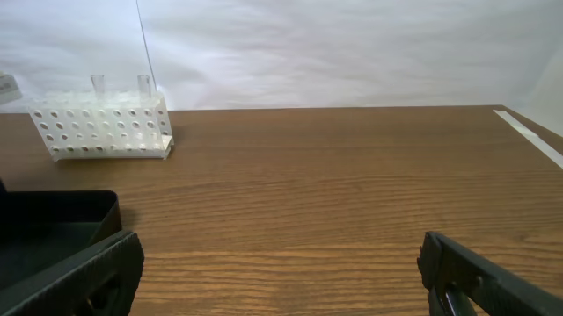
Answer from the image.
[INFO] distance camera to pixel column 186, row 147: 48.7 cm
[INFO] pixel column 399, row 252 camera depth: 30.7 cm
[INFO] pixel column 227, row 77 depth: 58.8 cm
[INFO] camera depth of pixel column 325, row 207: 36.5 cm
